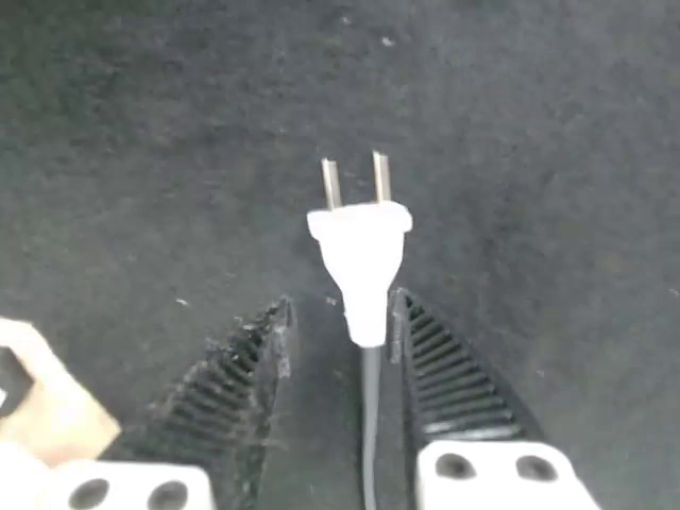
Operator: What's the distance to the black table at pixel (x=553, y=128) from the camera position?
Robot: 13.0 cm
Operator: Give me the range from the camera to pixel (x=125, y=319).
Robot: 12.9 cm
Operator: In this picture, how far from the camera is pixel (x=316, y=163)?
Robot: 12.3 cm
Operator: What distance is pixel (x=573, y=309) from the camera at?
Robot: 15.3 cm
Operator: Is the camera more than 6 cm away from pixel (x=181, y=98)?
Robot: yes
